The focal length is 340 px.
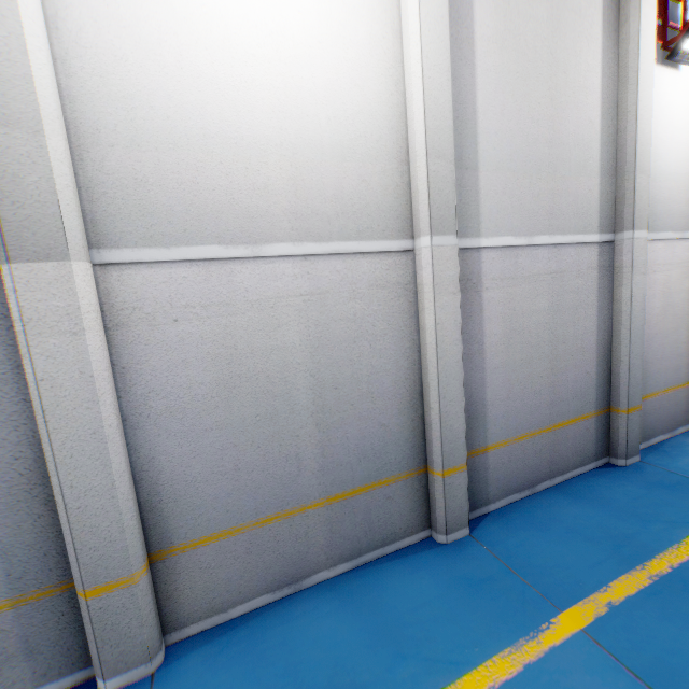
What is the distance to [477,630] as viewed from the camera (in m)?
3.55

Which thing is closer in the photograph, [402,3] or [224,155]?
[224,155]

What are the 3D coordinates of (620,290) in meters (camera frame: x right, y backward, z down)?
(4.69, -5.85, -0.92)

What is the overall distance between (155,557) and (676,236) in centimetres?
972

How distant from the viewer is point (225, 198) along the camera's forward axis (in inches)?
136

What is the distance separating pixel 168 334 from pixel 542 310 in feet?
17.0

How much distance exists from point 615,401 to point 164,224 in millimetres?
7493

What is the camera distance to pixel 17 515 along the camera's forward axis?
121 inches

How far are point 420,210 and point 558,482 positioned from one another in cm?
515

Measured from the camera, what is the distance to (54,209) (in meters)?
2.77

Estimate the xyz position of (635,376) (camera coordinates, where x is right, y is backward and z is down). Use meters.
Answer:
(5.13, -6.07, 0.56)

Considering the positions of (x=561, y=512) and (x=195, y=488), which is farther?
(x=561, y=512)

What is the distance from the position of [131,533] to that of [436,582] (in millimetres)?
3424

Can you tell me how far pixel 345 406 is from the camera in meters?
4.21

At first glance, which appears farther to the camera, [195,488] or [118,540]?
[195,488]

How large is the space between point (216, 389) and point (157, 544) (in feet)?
5.55

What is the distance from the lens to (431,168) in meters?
4.07

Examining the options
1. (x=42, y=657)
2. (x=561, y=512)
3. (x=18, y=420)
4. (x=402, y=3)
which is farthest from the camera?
(x=561, y=512)

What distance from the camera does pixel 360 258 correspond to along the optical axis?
4.09m

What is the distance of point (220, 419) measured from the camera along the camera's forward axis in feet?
12.0

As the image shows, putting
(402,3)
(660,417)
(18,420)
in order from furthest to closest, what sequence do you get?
1. (660,417)
2. (402,3)
3. (18,420)

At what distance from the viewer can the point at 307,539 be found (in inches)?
165

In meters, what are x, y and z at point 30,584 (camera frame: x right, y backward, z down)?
(-2.88, -3.16, 2.20)
